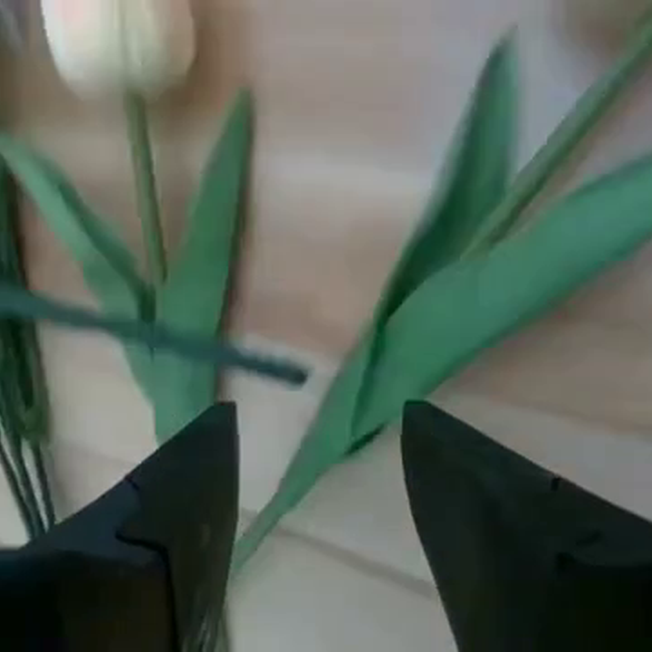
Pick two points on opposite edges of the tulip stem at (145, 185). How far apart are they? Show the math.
True size ≈ 4.7 cm
Edges: (133, 92), (158, 284)
Size in the image = √((158 - 133)² + (284 - 92)²) = 194 px
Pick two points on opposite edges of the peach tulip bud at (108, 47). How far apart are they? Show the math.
True size ≈ 3.3 cm
Edges: (51, 47), (194, 47)
Size in the image = 194 - 51 = 143 px
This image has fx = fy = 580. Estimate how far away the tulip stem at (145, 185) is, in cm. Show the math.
Distance from the camera = focal length × true size / size in the image = 580 × 4.7 / 194 = 14.1 cm
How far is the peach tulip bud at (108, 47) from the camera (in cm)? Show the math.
Distance from the camera = focal length × true size / size in the image = 580 × 3.3 / 143 = 13.4 cm
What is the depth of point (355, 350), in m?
0.13
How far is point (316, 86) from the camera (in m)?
0.13
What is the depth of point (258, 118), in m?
0.14
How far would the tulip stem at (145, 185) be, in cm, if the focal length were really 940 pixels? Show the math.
Distance from the camera = focal length × true size / size in the image = 940 × 4.7 / 194 = 22.8 cm
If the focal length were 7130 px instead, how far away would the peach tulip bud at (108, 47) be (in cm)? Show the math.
Distance from the camera = focal length × true size / size in the image = 7130 × 3.3 / 143 = 164.5 cm
